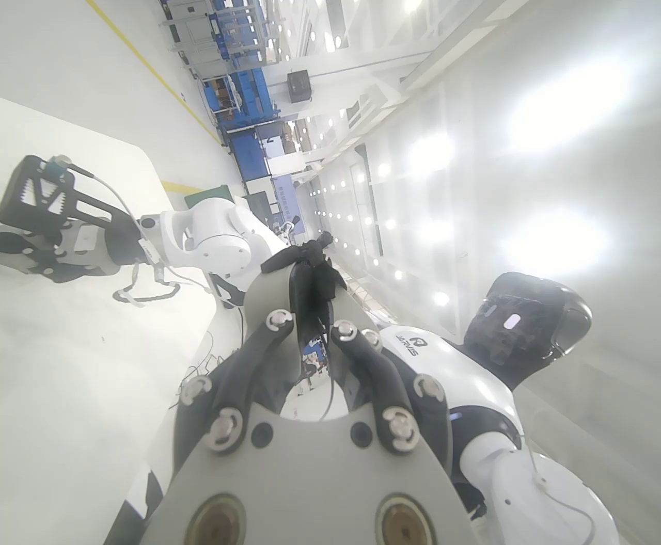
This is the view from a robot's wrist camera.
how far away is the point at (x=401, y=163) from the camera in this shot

Maybe 425.6 centimetres.

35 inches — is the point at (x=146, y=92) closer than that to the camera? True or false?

False

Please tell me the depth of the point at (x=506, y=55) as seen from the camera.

It's 217.6 centimetres away.

